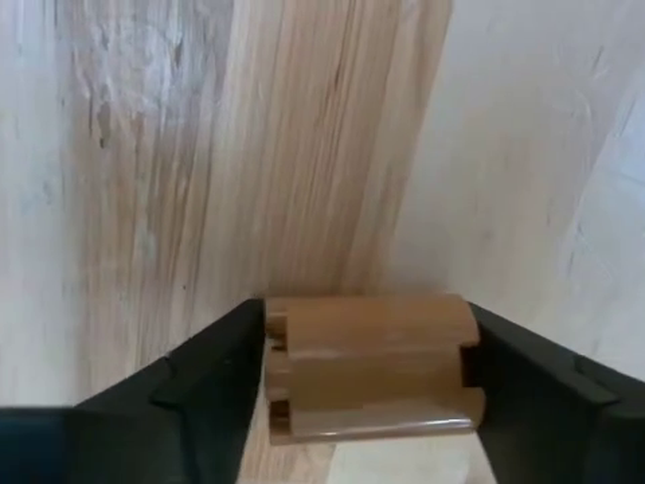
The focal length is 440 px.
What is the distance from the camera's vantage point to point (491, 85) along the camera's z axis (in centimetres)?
9.6

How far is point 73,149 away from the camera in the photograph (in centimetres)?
9.3

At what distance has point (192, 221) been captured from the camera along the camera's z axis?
0.332ft

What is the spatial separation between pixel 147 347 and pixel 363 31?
0.091m

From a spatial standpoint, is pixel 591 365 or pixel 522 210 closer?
pixel 591 365

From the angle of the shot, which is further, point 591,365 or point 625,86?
point 625,86

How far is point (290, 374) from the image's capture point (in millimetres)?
85

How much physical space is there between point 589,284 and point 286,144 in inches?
3.48

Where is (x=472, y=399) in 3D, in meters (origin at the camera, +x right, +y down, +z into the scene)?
(0.030, 0.032, 0.088)

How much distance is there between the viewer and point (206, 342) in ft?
0.262

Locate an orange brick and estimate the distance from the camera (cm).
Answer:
[368,363], 8.6 cm

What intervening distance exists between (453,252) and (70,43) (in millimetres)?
96

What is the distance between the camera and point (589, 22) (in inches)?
3.67

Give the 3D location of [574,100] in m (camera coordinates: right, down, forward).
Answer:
(0.057, -0.032, 0.099)

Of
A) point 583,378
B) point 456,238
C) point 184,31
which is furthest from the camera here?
point 456,238

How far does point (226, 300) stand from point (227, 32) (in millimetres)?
61

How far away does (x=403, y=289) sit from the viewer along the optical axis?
4.40 inches

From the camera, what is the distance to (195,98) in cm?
9.2
